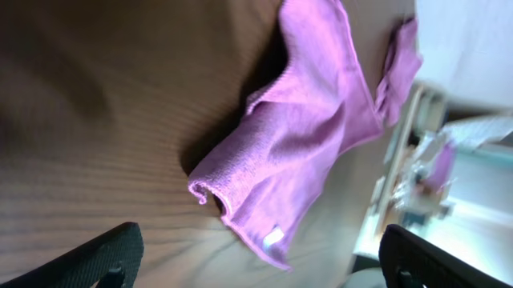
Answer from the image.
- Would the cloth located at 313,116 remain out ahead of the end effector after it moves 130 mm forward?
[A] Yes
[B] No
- [A]
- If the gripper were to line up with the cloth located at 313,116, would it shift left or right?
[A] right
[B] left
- [A]
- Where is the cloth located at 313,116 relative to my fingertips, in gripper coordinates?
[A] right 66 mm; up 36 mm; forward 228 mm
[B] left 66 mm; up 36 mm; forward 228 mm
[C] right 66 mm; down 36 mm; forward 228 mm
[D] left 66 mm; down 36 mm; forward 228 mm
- [C]
